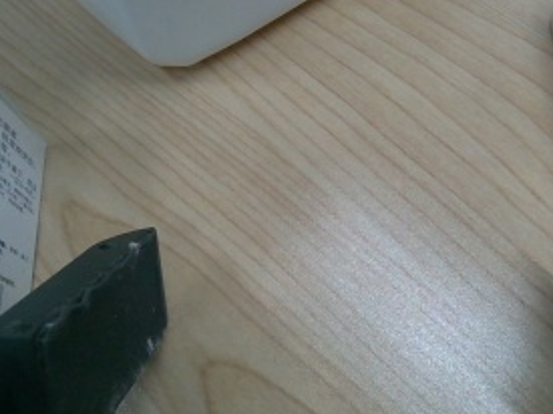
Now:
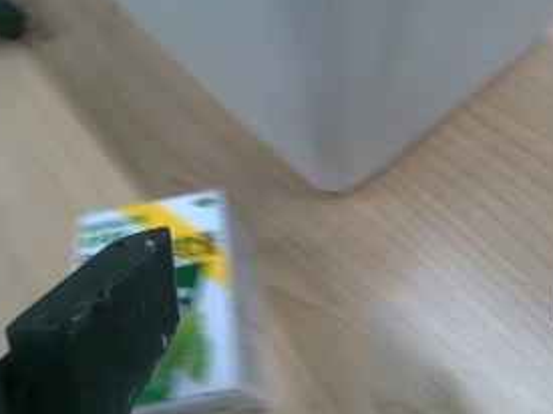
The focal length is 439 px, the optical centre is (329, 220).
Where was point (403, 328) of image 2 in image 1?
[252, 253]
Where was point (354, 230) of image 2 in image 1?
[200, 121]
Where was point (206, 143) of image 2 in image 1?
[8, 13]
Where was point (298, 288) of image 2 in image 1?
[105, 199]
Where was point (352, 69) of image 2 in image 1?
out of view
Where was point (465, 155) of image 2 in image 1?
[366, 31]
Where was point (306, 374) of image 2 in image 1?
hidden
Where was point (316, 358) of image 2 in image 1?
hidden
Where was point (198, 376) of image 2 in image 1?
out of view
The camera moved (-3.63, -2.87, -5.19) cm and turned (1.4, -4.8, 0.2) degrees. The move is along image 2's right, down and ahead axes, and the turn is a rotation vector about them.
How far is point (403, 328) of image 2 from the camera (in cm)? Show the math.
Match in image 1: (252, 253)
Lens distortion: small
Corrected for the turn = (252, 253) rotated by (-1.4, 4.8, -0.2) degrees = (289, 264)
Disparity in x = 289 - 403 = -114 px
Pixels from centre = 289 - 329 = -40 px
Depth = (focal length * move right - pixels from centre * move ahead) / disparity = (439 * (-3.63) - (-40) * (-5.19)) / (-114) = (-1593.57 - 207.6) / (-114) = -1801.17 / (-114) = 15.8 cm
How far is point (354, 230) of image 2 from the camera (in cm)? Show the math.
Match in image 1: (200, 121)
Lens distortion: small
Corrected for the turn = (200, 121) rotated by (-1.4, 4.8, -0.2) degrees = (239, 135)
Disparity in x = 239 - 354 = -115 px
Pixels from centre = 239 - 329 = -90 px
Depth = (focal length * move right - pixels from centre * move ahead) / disparity = (439 * (-3.63) - (-90) * (-5.19)) / (-115) = (-1593.57 - 467.1) / (-115) = -2060.67 / (-115) = 17.9 cm
